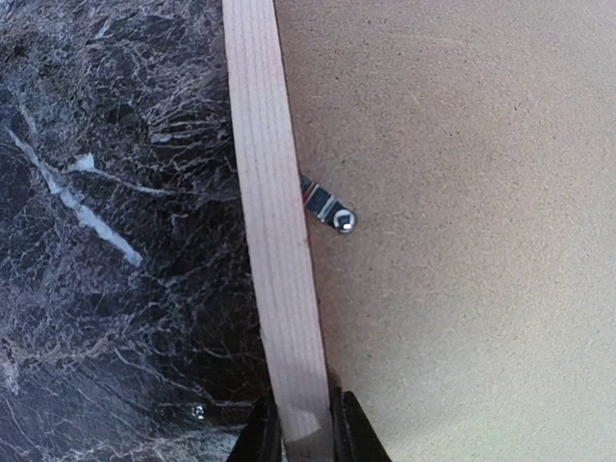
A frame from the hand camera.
**Depth to point (556, 147), please. [centimetres]**
10

**Point (28, 234) — depth? [centimetres]**
10

**When you look at this photo, can you tell me which of the two, point (332, 66) or point (251, 441), is positioned farther away from the camera that took it?**
point (332, 66)

**Measure how far point (28, 234) and point (396, 23) are from each other. [centimetres]**
16

**How far is it from point (523, 19) over to point (556, 147)? [centimetres]**
6

